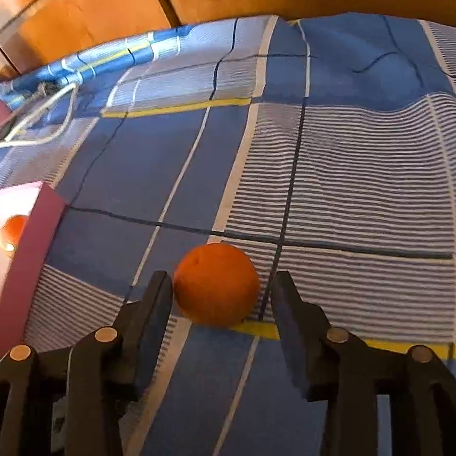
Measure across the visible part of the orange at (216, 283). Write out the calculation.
Actual size ≈ 3.7 cm
Opposite edges: (216, 242), (216, 327)
Size in pixels = 327 - 242 = 85 px
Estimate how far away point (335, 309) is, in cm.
12.1
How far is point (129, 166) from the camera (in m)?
0.226
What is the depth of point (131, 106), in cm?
27.7
